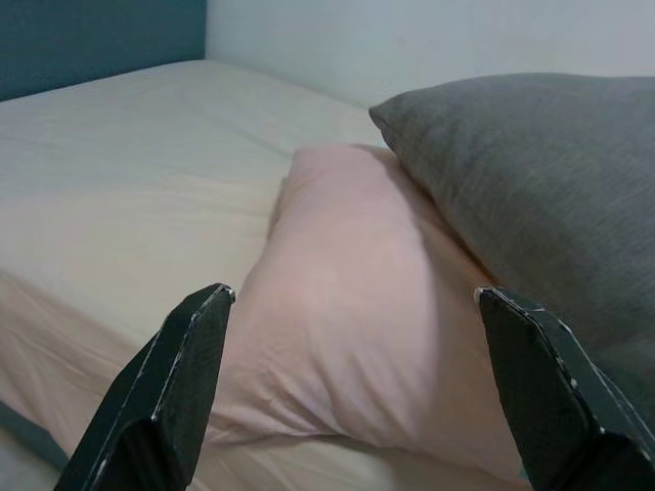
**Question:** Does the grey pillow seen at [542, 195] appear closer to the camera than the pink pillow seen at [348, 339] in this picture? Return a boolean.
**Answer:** True

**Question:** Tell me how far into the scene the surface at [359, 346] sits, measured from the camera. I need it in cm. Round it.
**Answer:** Around 28 cm.

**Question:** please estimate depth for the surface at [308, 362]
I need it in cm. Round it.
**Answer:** Approximately 28 cm.

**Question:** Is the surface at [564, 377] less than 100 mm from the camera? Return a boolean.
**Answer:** True

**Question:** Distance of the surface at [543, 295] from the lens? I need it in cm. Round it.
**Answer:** Around 22 cm.

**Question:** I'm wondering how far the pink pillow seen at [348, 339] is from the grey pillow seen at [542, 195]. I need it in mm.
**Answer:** ~148 mm

